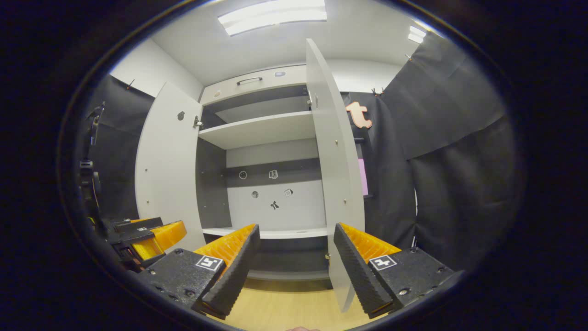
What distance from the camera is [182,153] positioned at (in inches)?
14.98

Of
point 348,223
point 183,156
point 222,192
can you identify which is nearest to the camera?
point 348,223

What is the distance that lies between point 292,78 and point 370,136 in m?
0.701

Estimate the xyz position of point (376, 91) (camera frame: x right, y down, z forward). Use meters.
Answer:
(0.743, -0.792, 0.994)

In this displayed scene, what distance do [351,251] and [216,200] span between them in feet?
2.004

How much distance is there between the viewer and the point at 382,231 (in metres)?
0.784

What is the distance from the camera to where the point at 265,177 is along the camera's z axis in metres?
0.689

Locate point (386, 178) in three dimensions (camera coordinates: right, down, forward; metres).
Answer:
(0.606, 0.071, 0.830)

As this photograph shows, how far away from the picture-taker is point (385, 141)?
0.873 meters

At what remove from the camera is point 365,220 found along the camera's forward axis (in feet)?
2.681

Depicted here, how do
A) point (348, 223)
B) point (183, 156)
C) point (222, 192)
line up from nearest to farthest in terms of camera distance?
1. point (348, 223)
2. point (183, 156)
3. point (222, 192)

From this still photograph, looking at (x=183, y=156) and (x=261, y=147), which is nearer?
(x=183, y=156)

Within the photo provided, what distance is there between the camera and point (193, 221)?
15.21 inches

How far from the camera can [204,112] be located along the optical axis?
49.9 cm

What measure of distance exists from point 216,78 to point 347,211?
2.424 ft

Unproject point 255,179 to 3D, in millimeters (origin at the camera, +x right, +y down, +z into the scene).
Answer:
(-190, 57, 690)

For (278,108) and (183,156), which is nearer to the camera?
(183,156)

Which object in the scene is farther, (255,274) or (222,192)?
(222,192)

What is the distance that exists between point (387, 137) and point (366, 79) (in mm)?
742

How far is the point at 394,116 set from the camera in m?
0.865

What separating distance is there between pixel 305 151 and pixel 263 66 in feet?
1.620

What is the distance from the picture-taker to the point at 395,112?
32.89 inches

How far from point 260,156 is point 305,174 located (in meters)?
0.240
